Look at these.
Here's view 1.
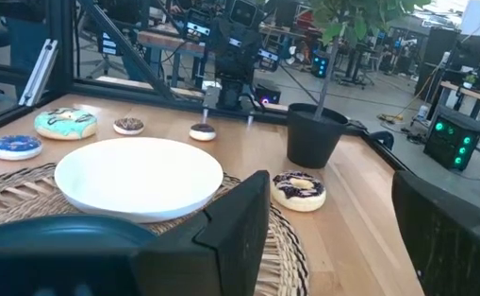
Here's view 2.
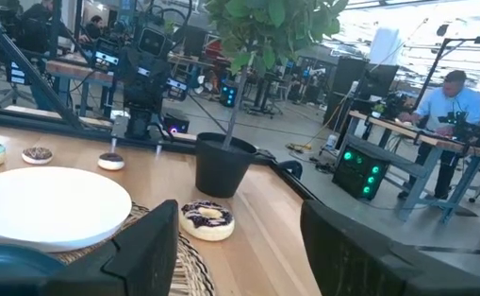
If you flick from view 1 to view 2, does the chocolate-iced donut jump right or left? left
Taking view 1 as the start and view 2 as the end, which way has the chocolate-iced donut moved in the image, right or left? left
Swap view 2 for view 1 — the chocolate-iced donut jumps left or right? right
